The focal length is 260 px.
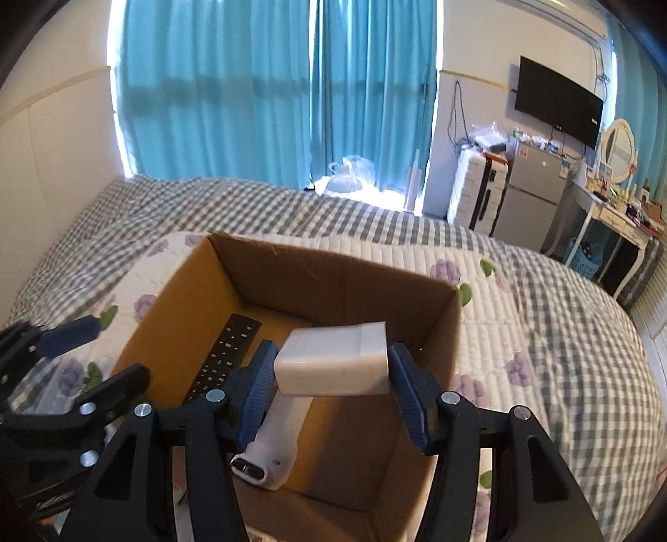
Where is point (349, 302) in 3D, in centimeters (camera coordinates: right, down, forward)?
(1.5, 1.9, 22.2)

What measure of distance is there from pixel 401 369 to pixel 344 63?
7.146 feet

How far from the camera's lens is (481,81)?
1128mm

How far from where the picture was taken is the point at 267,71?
1.092 m

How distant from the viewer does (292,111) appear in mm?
1480

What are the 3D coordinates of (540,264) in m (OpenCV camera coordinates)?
(0.346, -0.027, 0.325)

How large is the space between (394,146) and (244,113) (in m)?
1.189

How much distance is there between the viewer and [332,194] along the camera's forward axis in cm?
139.6

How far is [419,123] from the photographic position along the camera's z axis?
5.268 feet

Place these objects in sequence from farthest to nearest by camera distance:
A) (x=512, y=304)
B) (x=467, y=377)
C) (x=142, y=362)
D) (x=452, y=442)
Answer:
(x=512, y=304)
(x=467, y=377)
(x=142, y=362)
(x=452, y=442)

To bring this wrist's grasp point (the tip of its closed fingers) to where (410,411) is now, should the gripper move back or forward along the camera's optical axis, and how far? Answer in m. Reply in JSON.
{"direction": "back", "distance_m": 0.052}

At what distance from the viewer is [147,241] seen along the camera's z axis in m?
0.347

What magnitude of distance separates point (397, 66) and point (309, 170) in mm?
1128

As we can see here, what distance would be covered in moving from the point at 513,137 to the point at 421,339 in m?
1.678

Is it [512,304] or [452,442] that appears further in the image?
[512,304]

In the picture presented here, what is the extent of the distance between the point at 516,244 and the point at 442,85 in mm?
1210

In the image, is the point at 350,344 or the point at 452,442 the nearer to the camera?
the point at 452,442

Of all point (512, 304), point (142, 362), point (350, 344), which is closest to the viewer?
point (350, 344)

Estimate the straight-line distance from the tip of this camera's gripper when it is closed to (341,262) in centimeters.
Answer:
7.8

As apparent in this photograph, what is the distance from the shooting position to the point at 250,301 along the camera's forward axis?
0.281 meters

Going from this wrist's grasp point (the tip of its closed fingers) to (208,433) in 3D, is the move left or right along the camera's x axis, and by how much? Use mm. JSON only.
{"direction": "left", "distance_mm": 37}

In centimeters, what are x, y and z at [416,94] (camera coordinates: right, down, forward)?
(61.8, -136.9, 146.6)

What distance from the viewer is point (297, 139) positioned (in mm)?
1657

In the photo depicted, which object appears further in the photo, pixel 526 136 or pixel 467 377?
pixel 526 136

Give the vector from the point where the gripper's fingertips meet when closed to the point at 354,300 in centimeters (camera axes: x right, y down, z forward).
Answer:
(1.7, -1.9, 8.7)

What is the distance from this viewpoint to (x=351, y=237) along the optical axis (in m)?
0.363

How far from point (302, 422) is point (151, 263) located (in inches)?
12.32
